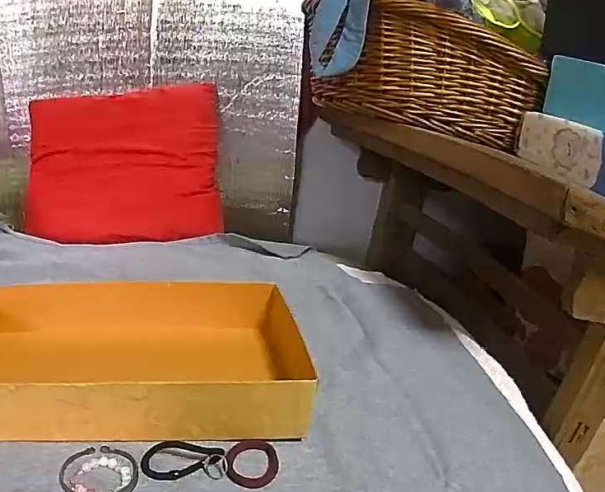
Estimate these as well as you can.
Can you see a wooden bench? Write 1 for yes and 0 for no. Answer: 1
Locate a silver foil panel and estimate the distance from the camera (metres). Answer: 92,38, 1.016 m
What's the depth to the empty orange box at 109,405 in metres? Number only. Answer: 0.363
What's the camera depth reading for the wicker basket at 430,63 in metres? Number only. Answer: 0.776
